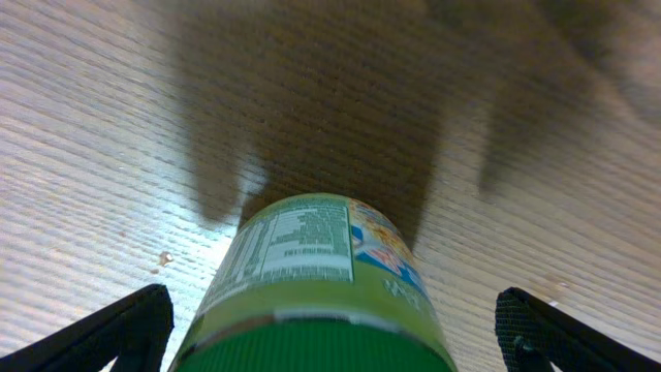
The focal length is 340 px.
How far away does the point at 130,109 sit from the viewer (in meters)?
0.107

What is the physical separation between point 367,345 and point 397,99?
3.03 inches

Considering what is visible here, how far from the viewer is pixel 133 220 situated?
0.121 metres

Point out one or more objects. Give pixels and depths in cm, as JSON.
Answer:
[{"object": "jar", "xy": [320, 279], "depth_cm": 6.9}]

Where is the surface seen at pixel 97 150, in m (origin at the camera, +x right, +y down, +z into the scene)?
(-0.079, -0.012, 0.111)

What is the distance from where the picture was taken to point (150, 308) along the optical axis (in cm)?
8.7

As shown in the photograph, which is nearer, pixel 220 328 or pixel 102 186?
pixel 220 328

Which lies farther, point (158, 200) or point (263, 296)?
point (158, 200)

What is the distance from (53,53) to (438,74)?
118mm

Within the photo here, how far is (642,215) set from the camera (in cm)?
12.6

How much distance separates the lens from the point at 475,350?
0.148 meters

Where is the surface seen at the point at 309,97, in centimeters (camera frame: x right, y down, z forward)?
(-0.7, -2.8, 10.7)

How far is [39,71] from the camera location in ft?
0.336

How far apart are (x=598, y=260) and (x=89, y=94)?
195mm

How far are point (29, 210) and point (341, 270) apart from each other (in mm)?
120

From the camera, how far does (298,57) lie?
0.336ft

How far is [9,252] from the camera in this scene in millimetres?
124

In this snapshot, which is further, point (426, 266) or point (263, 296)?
point (426, 266)
